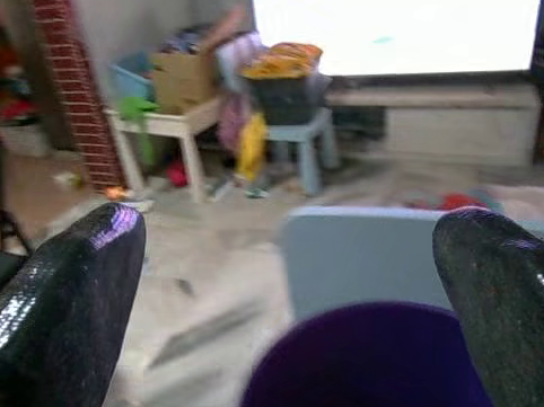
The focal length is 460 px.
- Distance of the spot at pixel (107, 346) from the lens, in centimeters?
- 7.5 cm
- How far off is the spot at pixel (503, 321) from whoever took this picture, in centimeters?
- 7.8 cm
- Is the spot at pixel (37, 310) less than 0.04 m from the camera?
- No
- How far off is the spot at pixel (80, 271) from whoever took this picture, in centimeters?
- 6.9 cm
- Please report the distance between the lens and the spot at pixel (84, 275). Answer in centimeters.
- 6.9 cm
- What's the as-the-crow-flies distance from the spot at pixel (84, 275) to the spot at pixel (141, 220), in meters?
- 0.034 m
